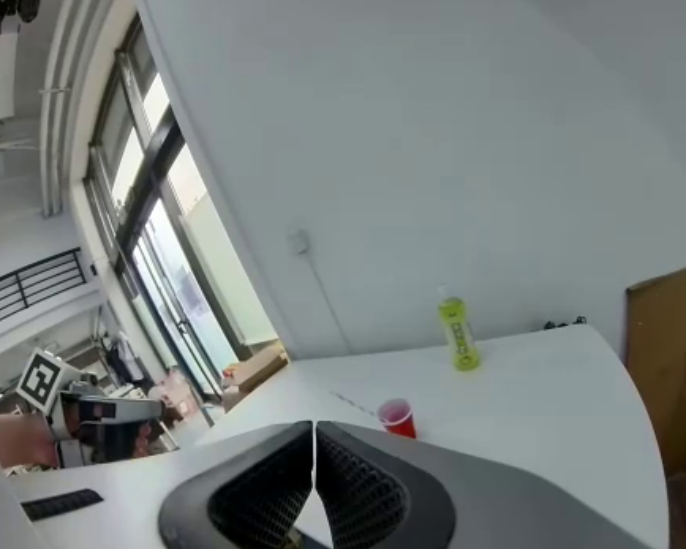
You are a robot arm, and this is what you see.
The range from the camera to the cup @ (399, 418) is 41.4 cm.
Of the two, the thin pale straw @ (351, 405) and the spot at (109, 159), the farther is the spot at (109, 159).
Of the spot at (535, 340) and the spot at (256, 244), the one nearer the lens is the spot at (535, 340).
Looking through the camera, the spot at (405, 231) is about 78.0 cm away.
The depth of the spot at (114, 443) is 17.5 cm.
